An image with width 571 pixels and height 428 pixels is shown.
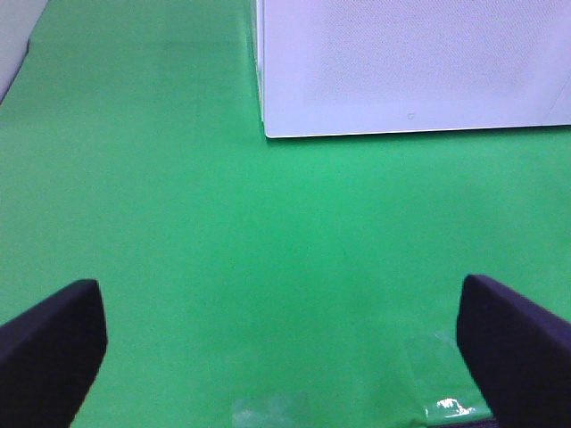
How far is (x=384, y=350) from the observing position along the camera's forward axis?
14.58 inches

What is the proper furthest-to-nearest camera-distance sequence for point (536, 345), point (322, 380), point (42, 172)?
1. point (42, 172)
2. point (322, 380)
3. point (536, 345)

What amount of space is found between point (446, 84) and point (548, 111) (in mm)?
152

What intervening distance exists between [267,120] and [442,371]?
1.040 ft

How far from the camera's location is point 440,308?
398mm

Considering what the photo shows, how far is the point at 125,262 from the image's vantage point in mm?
427

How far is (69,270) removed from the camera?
42.0cm

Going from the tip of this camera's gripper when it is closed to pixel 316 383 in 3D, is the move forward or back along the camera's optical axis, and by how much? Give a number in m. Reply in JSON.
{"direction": "forward", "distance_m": 0.230}

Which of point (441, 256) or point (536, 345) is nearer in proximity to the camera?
point (536, 345)

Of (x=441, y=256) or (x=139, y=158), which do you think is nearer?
(x=441, y=256)

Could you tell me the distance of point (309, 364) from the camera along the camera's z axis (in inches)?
14.22

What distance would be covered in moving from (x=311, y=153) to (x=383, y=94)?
107 millimetres

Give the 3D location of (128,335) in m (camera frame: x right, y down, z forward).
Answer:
(-0.132, 0.120, 0.376)

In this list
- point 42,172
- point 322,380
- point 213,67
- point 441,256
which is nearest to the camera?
point 322,380

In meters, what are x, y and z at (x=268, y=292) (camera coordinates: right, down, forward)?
(-0.014, 0.090, 0.406)

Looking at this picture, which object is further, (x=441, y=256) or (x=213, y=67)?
(x=213, y=67)

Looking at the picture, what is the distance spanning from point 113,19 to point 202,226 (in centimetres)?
50.3

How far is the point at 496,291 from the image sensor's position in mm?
106

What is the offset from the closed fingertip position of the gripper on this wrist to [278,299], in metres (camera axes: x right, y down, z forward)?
(-0.005, 0.064, 0.281)

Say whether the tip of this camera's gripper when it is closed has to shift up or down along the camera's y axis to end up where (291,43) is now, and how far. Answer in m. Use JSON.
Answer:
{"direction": "up", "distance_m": 0.184}

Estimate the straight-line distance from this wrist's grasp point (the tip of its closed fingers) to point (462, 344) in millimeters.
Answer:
50

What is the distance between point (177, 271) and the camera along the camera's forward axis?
42.1cm

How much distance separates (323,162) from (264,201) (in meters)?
0.093

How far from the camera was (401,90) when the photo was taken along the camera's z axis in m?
0.508

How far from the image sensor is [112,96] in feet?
2.010

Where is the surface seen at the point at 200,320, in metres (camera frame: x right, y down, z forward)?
(-0.073, 0.110, 0.386)

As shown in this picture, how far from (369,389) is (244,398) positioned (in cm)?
9.9
